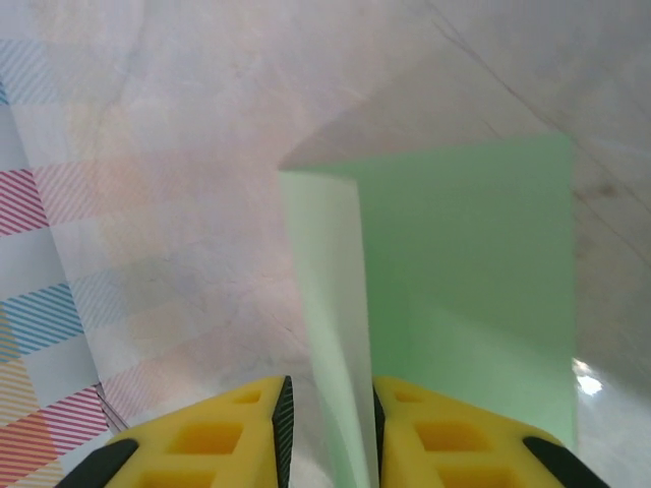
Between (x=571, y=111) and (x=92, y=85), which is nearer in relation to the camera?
(x=571, y=111)

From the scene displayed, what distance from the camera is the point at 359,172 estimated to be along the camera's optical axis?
124mm

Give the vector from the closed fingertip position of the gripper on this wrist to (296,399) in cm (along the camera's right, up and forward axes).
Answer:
(-1.3, -3.9, 9.8)

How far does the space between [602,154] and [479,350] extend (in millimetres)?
57

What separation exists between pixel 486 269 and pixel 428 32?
6.1 cm

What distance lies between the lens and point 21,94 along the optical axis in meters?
0.441

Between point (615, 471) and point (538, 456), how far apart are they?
58 millimetres

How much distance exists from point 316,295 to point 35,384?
2.042 feet

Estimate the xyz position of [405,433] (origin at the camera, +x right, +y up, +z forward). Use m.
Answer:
(0.014, -0.030, 0.063)

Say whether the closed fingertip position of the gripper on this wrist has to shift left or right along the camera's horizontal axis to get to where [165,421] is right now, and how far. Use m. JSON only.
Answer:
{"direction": "left", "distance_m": 0.028}

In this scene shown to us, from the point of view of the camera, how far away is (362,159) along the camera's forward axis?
122 mm

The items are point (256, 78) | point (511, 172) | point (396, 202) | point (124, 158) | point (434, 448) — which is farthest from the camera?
point (124, 158)

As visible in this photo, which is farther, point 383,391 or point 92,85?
point 92,85

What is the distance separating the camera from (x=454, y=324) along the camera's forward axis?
0.112m

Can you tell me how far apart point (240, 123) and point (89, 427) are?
67.3cm

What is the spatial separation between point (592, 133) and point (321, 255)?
3.61 inches

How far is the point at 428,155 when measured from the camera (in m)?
0.106

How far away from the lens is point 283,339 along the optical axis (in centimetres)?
18.4

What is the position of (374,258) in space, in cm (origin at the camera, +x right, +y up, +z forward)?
(1.7, -0.4, 12.6)

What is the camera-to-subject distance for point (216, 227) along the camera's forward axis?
0.658 ft

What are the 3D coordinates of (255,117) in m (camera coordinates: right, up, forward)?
(-0.025, 0.049, 0.154)

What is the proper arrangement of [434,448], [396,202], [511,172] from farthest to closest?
1. [396,202]
2. [511,172]
3. [434,448]

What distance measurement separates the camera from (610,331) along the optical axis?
8.6 cm

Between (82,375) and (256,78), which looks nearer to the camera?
(256,78)

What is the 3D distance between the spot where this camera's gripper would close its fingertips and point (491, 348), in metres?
0.047

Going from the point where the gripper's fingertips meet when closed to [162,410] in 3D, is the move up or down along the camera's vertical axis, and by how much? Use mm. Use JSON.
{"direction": "down", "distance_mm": 122}

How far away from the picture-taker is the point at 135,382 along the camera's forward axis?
1.389 feet
